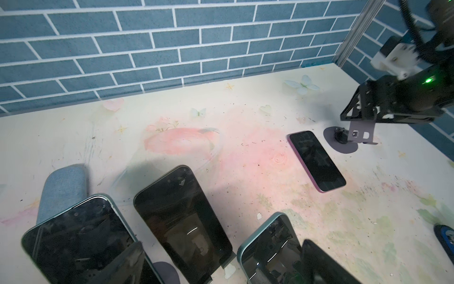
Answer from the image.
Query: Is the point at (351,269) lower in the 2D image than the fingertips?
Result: yes
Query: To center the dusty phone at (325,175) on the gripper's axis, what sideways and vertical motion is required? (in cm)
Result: 23.5 centimetres right / 10.8 centimetres down
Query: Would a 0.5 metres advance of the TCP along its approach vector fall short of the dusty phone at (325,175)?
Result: no
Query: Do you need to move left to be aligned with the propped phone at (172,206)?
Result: yes
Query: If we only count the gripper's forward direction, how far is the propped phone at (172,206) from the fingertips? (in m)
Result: about 0.082 metres
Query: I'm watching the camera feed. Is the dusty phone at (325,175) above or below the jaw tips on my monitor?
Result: above
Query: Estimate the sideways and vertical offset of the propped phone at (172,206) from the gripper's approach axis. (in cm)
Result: 5.5 centimetres left / 4.7 centimetres down
